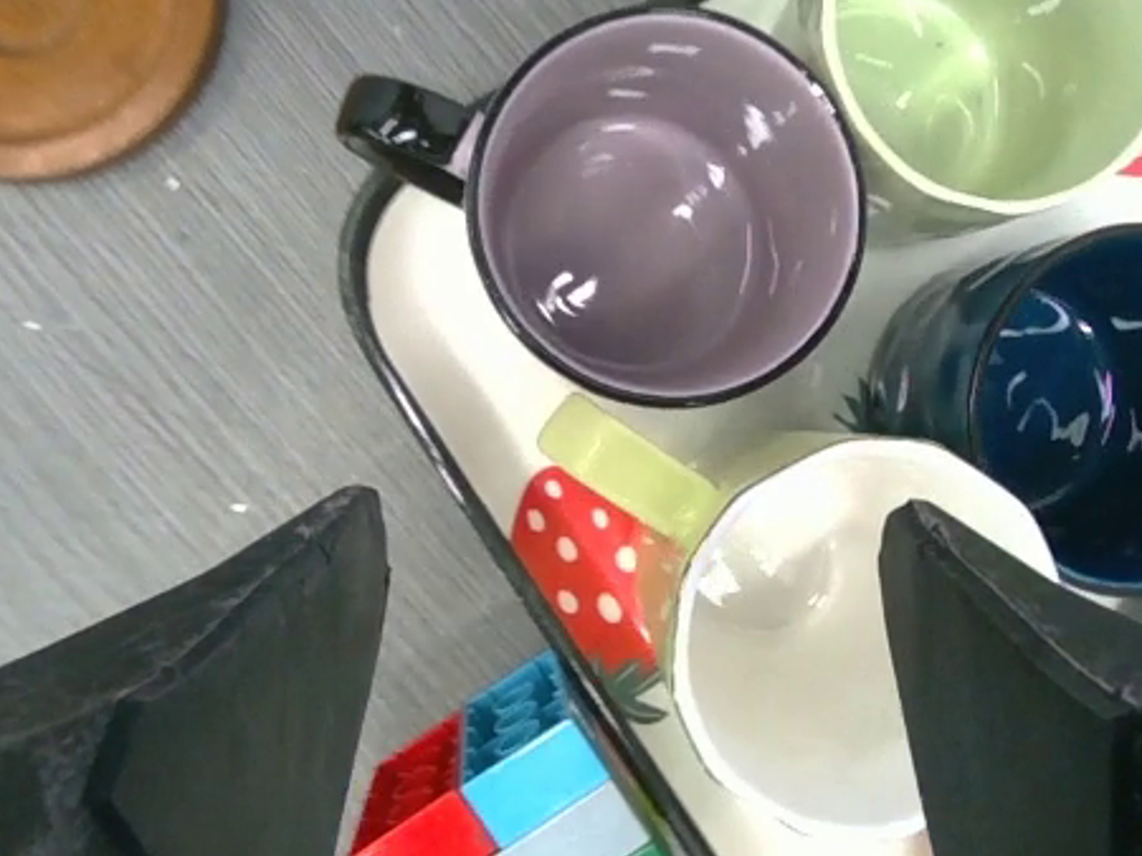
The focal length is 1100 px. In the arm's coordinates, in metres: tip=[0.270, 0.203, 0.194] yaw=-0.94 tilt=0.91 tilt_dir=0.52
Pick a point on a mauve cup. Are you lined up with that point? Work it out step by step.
Mauve cup: at (667, 211)
Going straight down, the gripper lands at: (579, 485)
Gap right in the picture ~ 0.032 m
Gap up in the picture ~ 0.073 m
Picture right, in the arm's axes = (cos(yaw), sin(yaw)) = (cos(-0.94), sin(-0.94)) = (0.590, -0.808)
Picture up, in the arm's axes = (-sin(yaw), cos(yaw)) = (0.808, 0.590)
Move = gap right * picture right + gap up * picture up = 0.032 * (0.590, -0.808) + 0.073 * (0.808, 0.590) = (0.078, 0.017) m
Goal = tip + move = (0.270, 0.203) + (0.078, 0.017) = (0.348, 0.220) m
Length of the move = sqrt(0.078**2 + 0.017**2) = 0.080 m
Lined up (within 0.02 m)? 0.080 >= 0.02, so no
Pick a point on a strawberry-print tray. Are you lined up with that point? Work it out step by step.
Strawberry-print tray: at (439, 378)
Going straight down, the gripper lands at: (579, 485)
Gap right in the picture ~ -0.033 m
Gap up in the picture ~ 0.025 m
Picture right, in the arm's axes = (cos(yaw), sin(yaw)) = (cos(-0.94), sin(-0.94)) = (0.590, -0.808)
Picture up, in the arm's axes = (-sin(yaw), cos(yaw)) = (0.808, 0.590)
Move = gap right * picture right + gap up * picture up = -0.033 * (0.590, -0.808) + 0.025 * (0.808, 0.590) = (0.001, 0.041) m
Goal = tip + move = (0.270, 0.203) + (0.001, 0.041) = (0.271, 0.244) m
Length of the move = sqrt(0.001**2 + 0.041**2) = 0.041 m
Lined up (within 0.02 m)? 0.041 >= 0.02, so no
